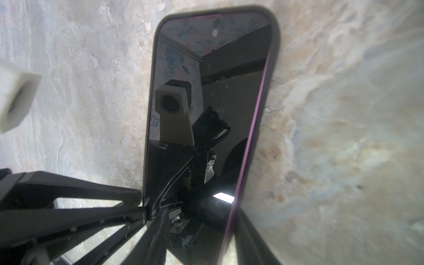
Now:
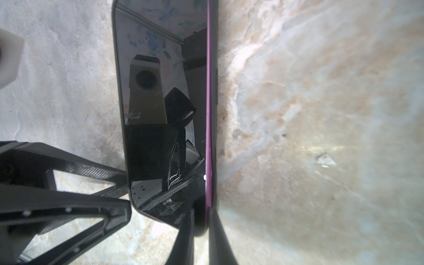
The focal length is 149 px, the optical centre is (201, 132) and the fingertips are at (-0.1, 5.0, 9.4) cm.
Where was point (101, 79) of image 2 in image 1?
[137, 104]
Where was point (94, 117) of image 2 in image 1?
[129, 140]
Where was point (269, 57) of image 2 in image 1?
[343, 91]
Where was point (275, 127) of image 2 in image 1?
[346, 176]
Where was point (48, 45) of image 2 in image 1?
[89, 70]
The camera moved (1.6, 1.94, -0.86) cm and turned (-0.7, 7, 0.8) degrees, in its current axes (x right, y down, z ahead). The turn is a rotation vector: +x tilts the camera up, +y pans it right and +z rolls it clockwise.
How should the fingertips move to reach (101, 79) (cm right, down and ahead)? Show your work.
In image 1: (137, 104)
Lens distortion: small
Corrected for the turn = (137, 104) rotated by (0.7, -7, -0.8) degrees = (113, 101)
Shift in y = 101 - 79 = 22 px
Pixels from centre = 101 - 132 = -31 px
Depth = (focal length * move down - pixels from centre * move ahead) / shift = (149 * 1.94 - (-31) * (-0.86)) / 22 = (289.06 - 26.66) / 22 = 262.4 / 22 = 11.9 cm
Right of the camera ≈ -7.9 cm
Down from the camera ≈ -4.0 cm
Offset = (right, down, depth) - fingertips = (-7.9, -4.0, 11.9) - (-0.1, 5.0, 9.4) = (-7.8, -9.0, 2.5) cm
Would the fingertips close on that exact spot? no
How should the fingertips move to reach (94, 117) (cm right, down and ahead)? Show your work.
In image 1: (129, 140)
Lens distortion: small
Corrected for the turn = (129, 140) rotated by (0.7, -7, -0.8) degrees = (105, 140)
Shift in y = 140 - 117 = 23 px
Pixels from centre = 140 - 132 = 8 px
Depth = (focal length * move down - pixels from centre * move ahead) / shift = (149 * 1.94 - 8 * (-0.86)) / 23 = (289.06 - (-6.88)) / 23 = 295.94 / 23 = 12.9 cm
Right of the camera = (x - centre x) * depth / focal length = (94 - 201) * 12.9 / 149 = -9.3 cm
Down from the camera = (y - centre y) * depth / focal length = (117 - 132) * 12.9 / 149 = -1.3 cm
Offset = (right, down, depth) - fingertips = (-9.3, -1.3, 12.9) - (-0.1, 5.0, 9.4) = (-9.2, -6.3, 3.5) cm
Would the fingertips close on that exact spot? no
